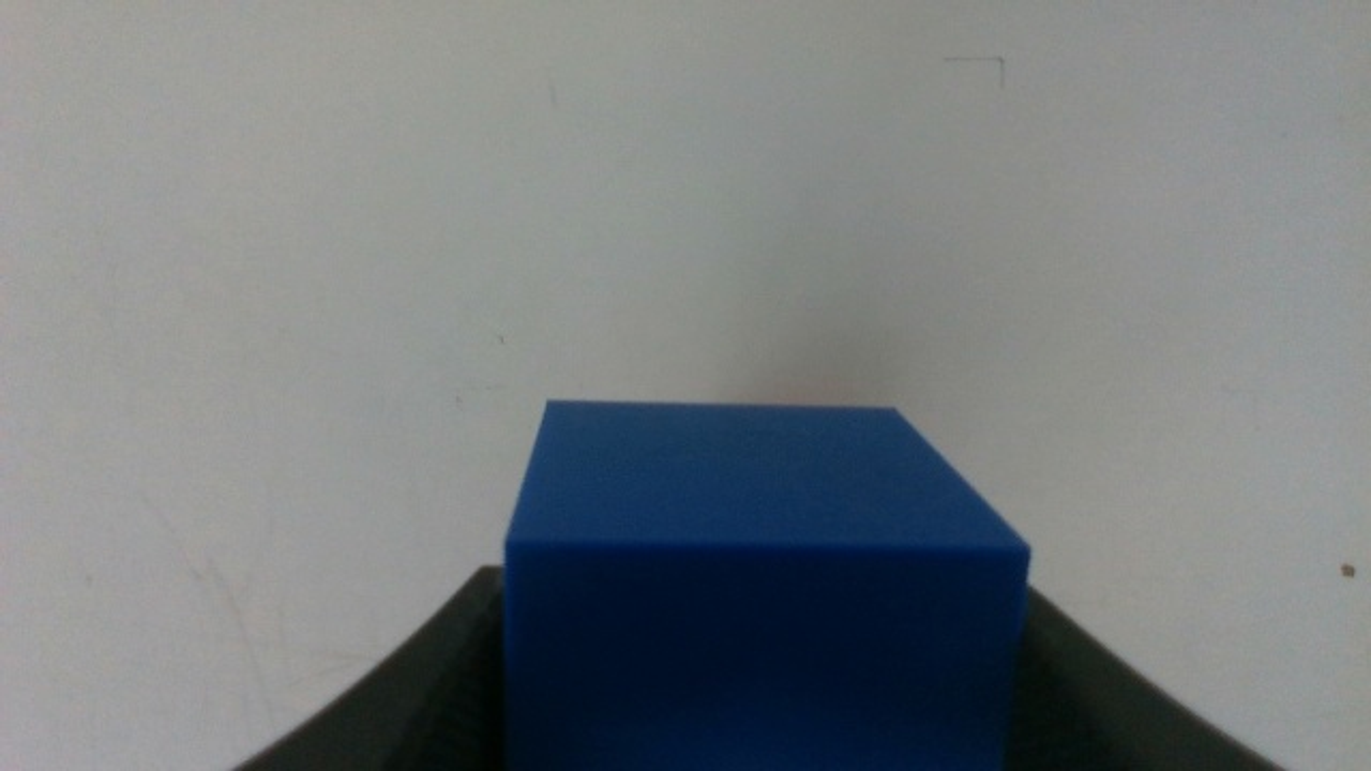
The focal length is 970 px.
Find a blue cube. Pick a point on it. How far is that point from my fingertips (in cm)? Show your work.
Where the fingertips would meet: pixel (739, 641), depth: about 11.9 cm
Blue cube: pixel (767, 568), depth: about 10.5 cm
Ahead = object depth - fingertip depth = 10.5 - 11.9 = -1.4 cm
Right of the fingertips: about 0.2 cm
Down from the fingertips: about -1.1 cm
Straight-line distance = sqrt(ahead^2 + right^2 + down^2) = sqrt((-1.4)^2 + 0.2^2 + (-1.1)^2) = 1.8 cm
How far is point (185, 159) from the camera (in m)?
0.253
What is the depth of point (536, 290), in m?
0.252
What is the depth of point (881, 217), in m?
0.247
